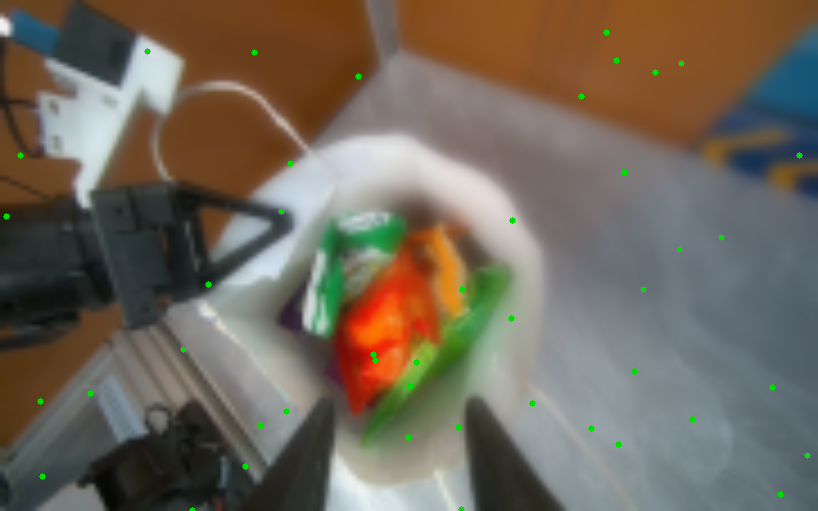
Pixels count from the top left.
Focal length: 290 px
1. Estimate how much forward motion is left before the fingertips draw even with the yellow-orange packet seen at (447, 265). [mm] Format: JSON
{"result_mm": 143}
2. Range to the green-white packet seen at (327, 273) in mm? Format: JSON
{"result_mm": 202}
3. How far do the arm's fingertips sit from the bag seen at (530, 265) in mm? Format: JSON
{"result_mm": 127}
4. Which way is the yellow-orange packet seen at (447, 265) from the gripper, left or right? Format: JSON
{"result": "right"}
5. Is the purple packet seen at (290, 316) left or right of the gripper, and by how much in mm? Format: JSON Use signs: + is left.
{"left_mm": 113}
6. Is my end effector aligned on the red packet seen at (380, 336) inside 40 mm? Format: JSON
{"result": false}
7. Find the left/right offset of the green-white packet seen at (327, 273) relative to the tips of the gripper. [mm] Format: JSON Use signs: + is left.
{"left_mm": 52}
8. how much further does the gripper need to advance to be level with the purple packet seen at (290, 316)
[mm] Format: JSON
{"result_mm": 167}
